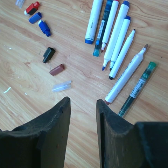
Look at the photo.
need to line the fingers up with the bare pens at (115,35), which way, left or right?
Right, as far as I can tell.
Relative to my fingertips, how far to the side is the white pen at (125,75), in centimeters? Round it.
6 cm to the right.
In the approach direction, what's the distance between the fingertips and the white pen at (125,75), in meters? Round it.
Still 0.07 m.
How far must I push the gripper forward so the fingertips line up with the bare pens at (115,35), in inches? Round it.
Approximately 5 in.
